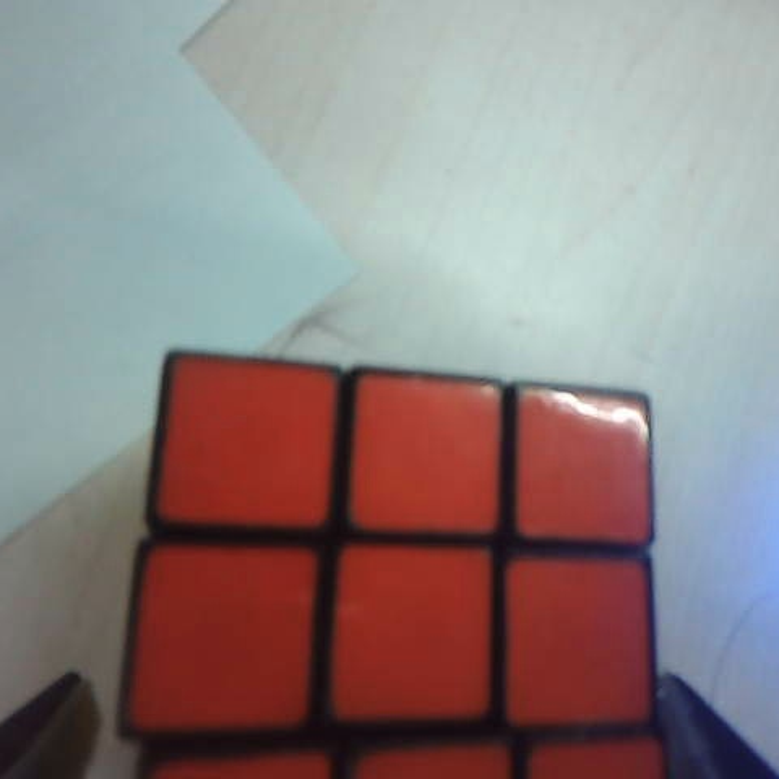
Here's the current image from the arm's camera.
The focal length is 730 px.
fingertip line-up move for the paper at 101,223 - 2.1 in left, then 1.6 in up.
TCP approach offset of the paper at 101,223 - 2.5 in.
